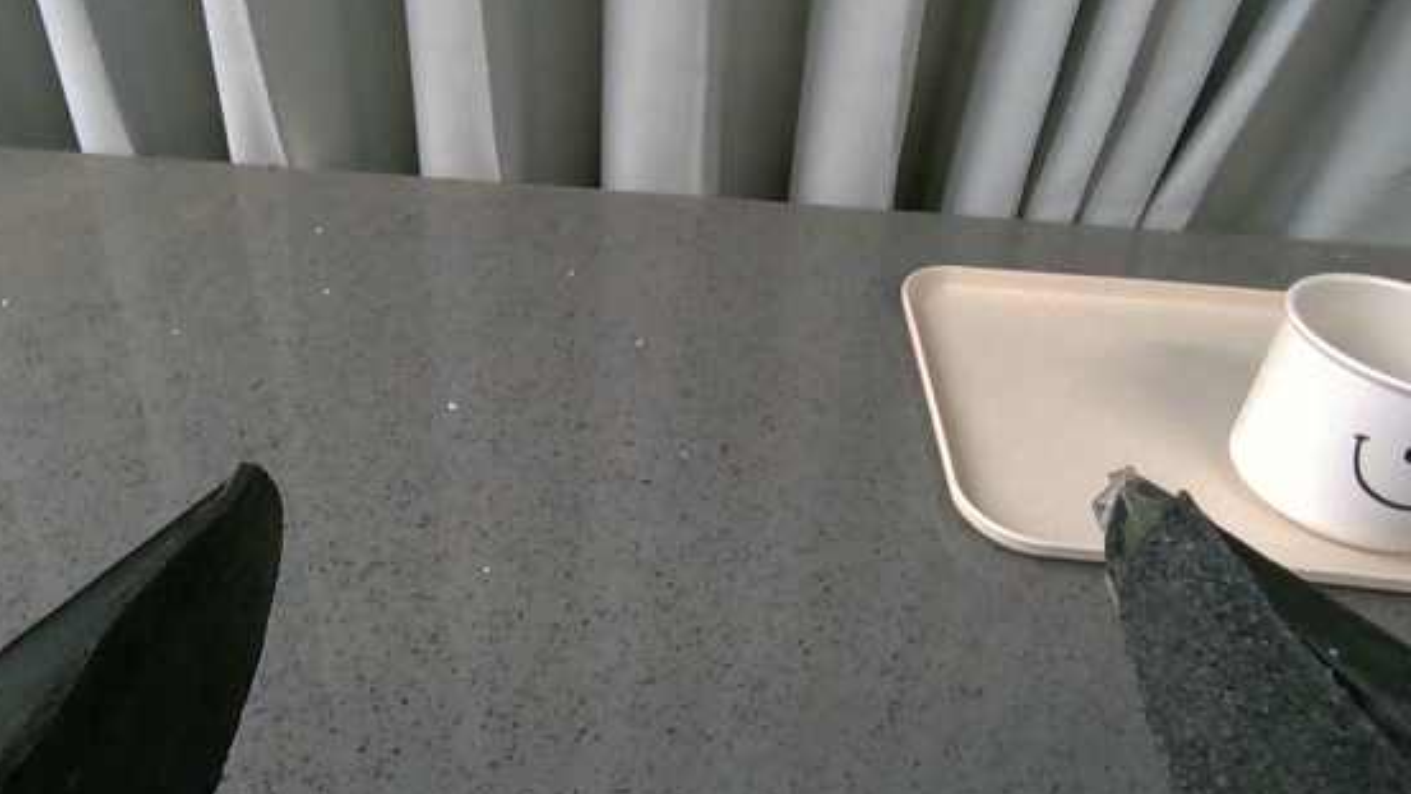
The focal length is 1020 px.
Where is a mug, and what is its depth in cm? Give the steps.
Position in the image: (1335, 442)
Edges: (1320, 277), (1320, 534)
Size in the image = 534 - 277 = 257 px
Physical size ~ 11.0 cm
Depth = focal length * physical size / size in the image = 1020 * 11.0 / 257 = 43.7 cm
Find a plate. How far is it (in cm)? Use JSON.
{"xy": [1080, 404], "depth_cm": 50.3}
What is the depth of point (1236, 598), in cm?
8.0
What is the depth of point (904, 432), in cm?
48.1
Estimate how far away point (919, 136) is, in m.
0.68
